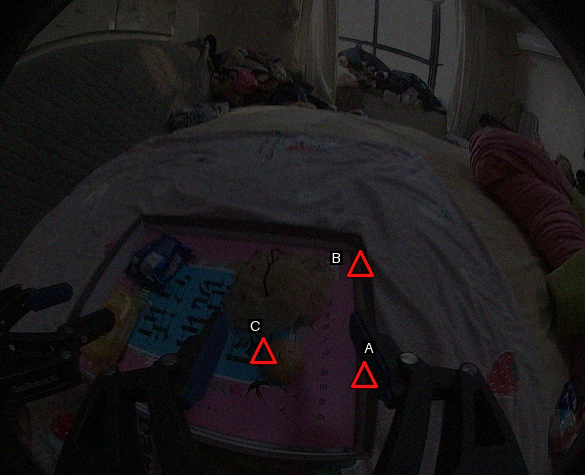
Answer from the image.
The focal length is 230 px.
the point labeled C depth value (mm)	181
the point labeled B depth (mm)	235
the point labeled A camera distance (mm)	157
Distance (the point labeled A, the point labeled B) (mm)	119
